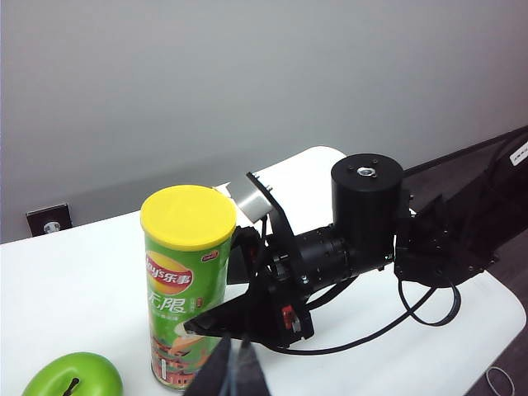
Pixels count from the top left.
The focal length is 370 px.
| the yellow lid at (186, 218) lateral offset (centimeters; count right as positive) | -5.5 |
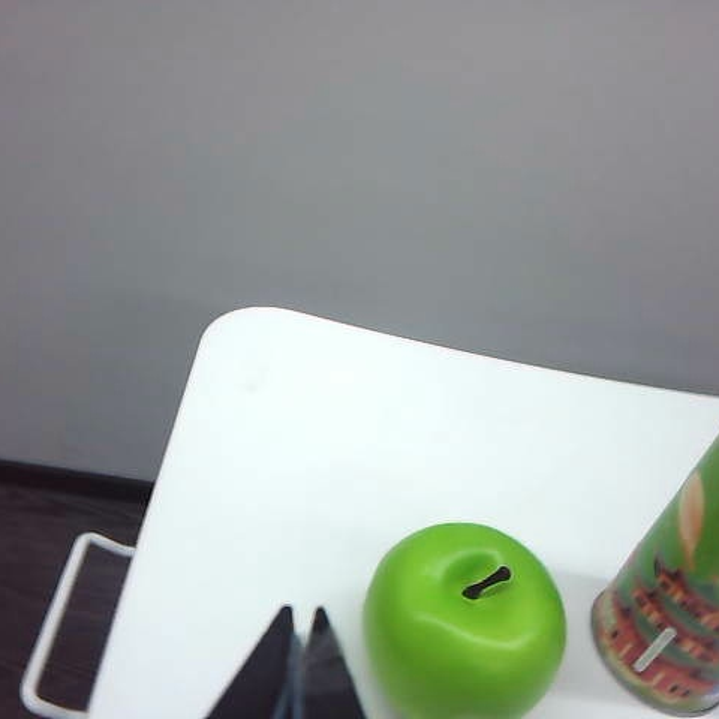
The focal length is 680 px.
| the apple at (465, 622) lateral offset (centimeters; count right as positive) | 4.4 |
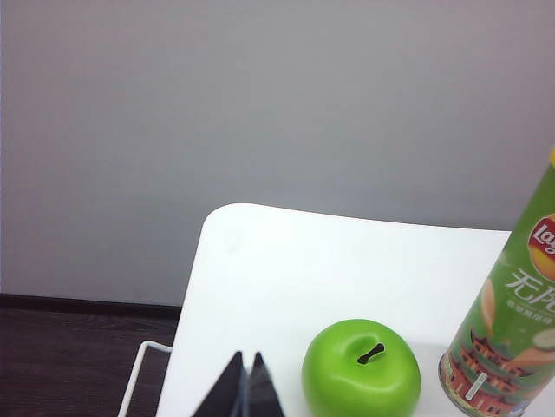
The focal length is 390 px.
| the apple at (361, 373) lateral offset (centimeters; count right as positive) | 5.7 |
